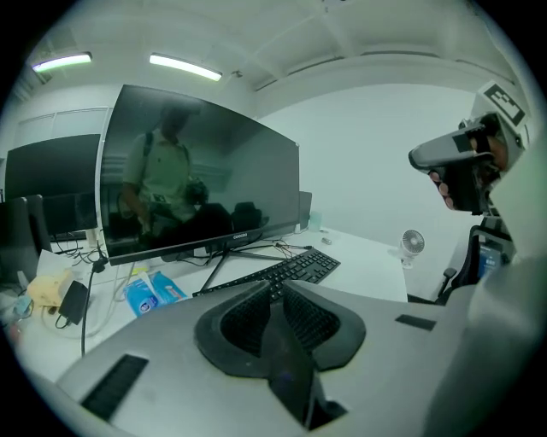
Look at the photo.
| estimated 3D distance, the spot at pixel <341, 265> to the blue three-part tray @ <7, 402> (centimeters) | not found |
